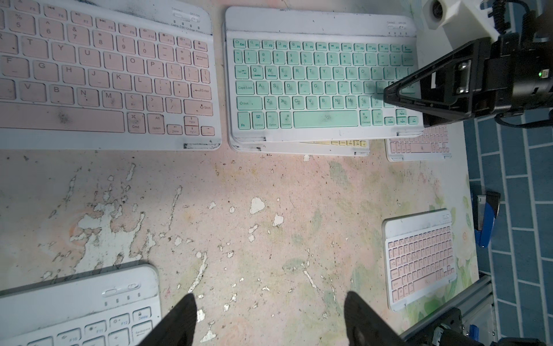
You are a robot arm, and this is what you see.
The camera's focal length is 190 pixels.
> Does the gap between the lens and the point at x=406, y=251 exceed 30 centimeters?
Yes
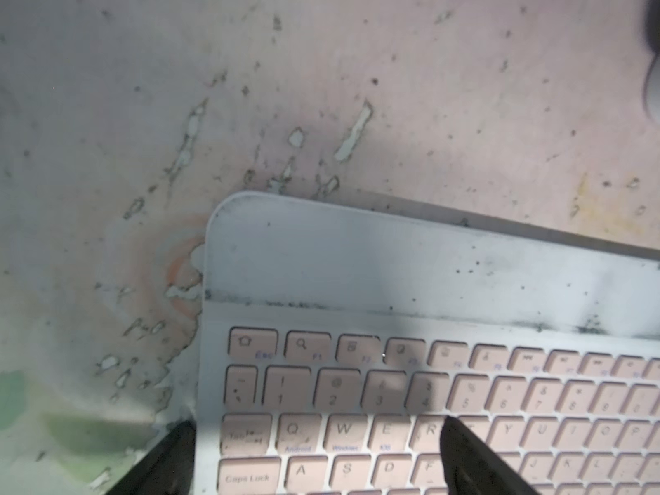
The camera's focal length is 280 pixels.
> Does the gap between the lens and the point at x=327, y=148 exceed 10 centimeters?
No
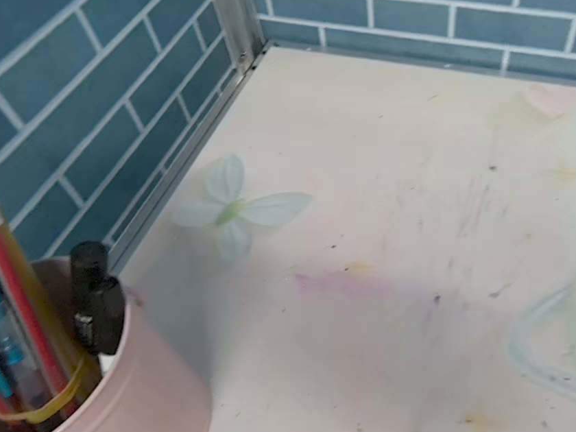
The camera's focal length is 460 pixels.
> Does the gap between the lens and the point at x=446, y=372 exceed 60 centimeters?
No
